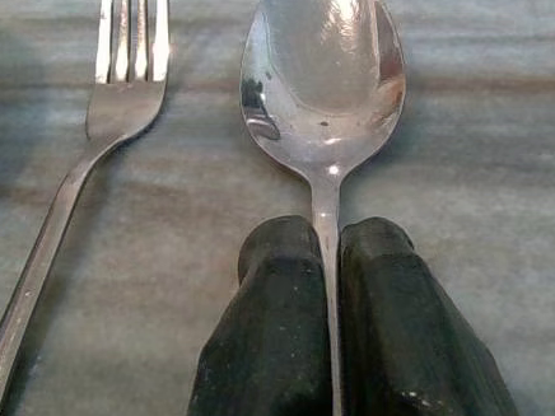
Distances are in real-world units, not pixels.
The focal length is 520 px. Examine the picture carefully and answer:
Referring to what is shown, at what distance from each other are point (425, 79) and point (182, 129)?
62mm

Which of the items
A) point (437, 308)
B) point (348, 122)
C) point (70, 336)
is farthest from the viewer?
point (348, 122)

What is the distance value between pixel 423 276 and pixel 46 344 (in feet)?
0.230

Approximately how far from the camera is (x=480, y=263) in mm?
96

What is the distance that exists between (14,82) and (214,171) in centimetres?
8.0

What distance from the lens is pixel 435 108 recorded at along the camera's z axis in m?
0.123

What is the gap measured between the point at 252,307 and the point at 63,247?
0.192 ft

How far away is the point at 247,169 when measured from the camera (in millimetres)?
119

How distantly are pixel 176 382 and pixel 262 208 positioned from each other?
40 mm

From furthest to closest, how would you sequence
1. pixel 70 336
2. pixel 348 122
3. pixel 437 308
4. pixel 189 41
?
pixel 189 41
pixel 348 122
pixel 70 336
pixel 437 308

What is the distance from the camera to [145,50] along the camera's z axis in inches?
5.96

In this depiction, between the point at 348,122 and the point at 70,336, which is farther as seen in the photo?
the point at 348,122

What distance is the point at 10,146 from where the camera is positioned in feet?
0.445

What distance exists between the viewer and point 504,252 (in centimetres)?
9.8

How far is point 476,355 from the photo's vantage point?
2.70 inches

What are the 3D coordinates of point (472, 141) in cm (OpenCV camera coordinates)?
(4.3, -1.5, 11.6)

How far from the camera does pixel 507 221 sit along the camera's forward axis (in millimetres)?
102

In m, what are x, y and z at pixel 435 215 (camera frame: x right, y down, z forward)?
(0.032, 0.002, 0.104)

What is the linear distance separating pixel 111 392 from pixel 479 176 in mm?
84

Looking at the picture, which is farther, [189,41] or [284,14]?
[189,41]

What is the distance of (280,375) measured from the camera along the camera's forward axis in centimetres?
5.9

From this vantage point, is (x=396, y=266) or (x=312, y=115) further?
(x=312, y=115)

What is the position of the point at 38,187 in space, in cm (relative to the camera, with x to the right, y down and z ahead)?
(-5.8, -0.5, 12.4)
